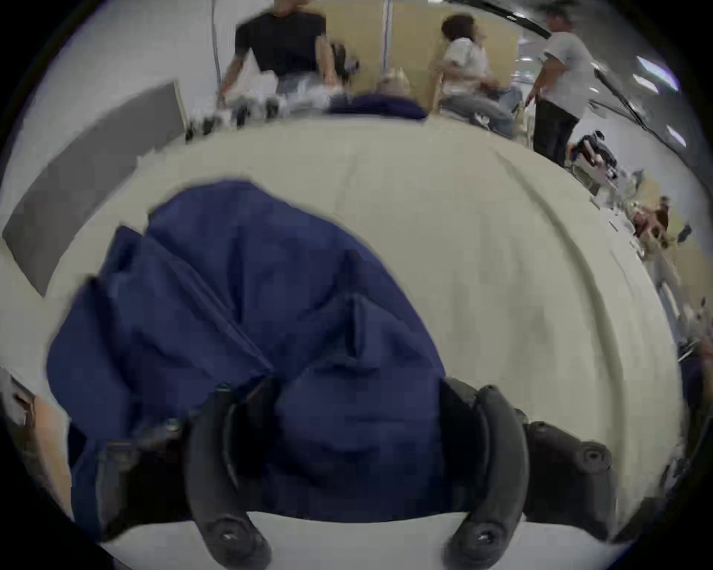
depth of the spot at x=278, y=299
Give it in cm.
~11.9 cm
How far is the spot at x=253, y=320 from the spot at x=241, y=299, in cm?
~1.7 cm
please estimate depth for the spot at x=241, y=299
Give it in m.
~0.120 m
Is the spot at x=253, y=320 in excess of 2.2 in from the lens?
Yes
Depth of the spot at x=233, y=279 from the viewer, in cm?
~12.4 cm
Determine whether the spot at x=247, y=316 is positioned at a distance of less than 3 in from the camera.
No
